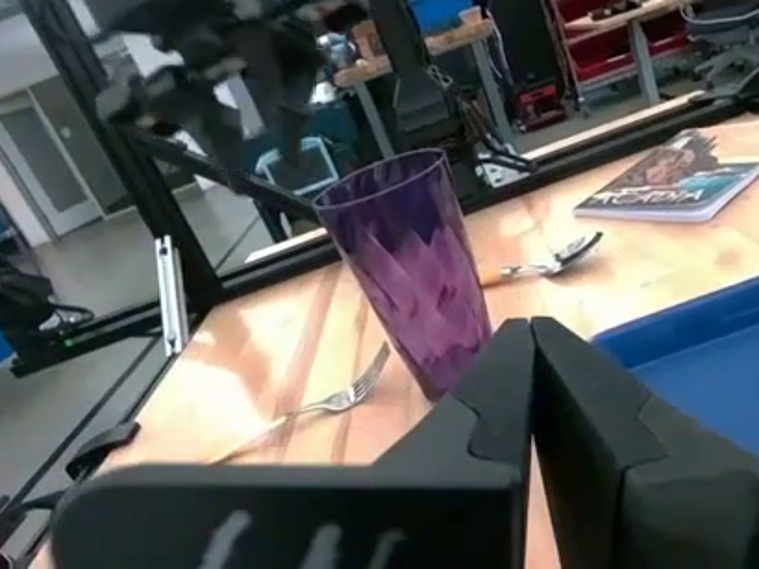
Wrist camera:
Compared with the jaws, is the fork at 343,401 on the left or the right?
left
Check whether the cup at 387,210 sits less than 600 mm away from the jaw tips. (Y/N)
Y
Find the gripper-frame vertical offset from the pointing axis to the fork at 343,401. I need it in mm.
down 217 mm
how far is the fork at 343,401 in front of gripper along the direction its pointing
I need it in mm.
282 mm
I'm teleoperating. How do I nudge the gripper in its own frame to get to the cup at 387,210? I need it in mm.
left 57 mm, down 50 mm, forward 231 mm
